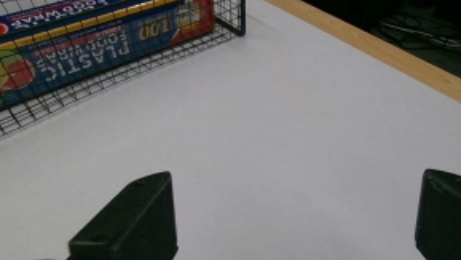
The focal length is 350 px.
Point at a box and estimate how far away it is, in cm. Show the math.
Position in the image: (40, 48)
Edges: (57, 3), (76, 81)
Span in pixels = √((76 - 57)² + (81 - 3)²) = 80 px
Physical span ≈ 7.3 cm
Distance from the camera = focal length × physical span / span in pixels = 350 × 7.3 / 80 = 31.9 cm
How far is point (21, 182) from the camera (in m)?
0.262
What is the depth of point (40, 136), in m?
0.294
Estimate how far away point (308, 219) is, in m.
0.252
